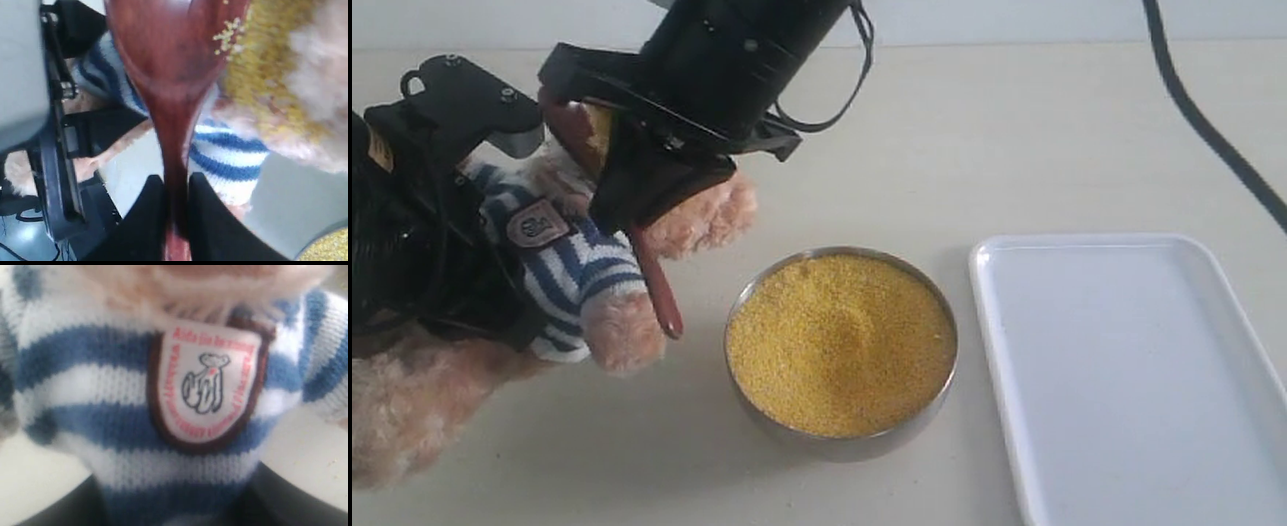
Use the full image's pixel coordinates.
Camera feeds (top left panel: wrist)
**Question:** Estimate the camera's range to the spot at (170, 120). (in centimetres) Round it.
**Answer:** 10

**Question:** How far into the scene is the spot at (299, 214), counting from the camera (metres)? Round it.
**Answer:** 0.24

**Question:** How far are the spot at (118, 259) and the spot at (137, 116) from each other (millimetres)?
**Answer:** 120

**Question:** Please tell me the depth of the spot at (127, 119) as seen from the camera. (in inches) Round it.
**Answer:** 7

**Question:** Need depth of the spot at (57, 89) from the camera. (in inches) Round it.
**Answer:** 6

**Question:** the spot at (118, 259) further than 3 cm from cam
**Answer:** yes

